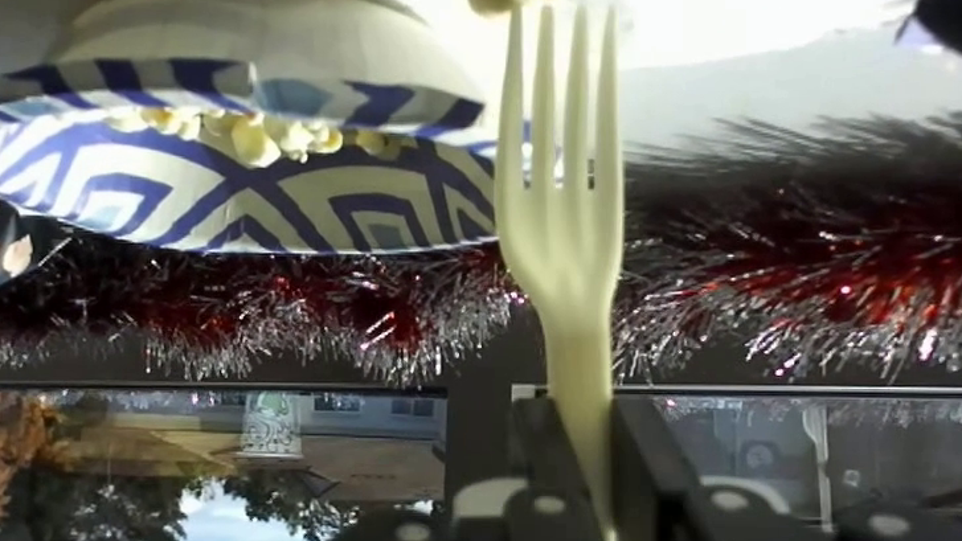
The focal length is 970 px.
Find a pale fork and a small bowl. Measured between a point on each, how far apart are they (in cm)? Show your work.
Pale fork: pixel (567, 238), depth: about 16.7 cm
Small bowl: pixel (209, 208), depth: about 27.8 cm
Gap across the image: about 8.7 cm
Depth gap = 27.8 - 16.7 = 11.1 cm
Distance = sqrt(gap across the image^2 + depth gap^2) = sqrt(8.7^2 + 11.1^2) = 14.1 cm
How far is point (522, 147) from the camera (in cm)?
17.1
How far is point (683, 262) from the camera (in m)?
0.380
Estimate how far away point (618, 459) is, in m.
0.160
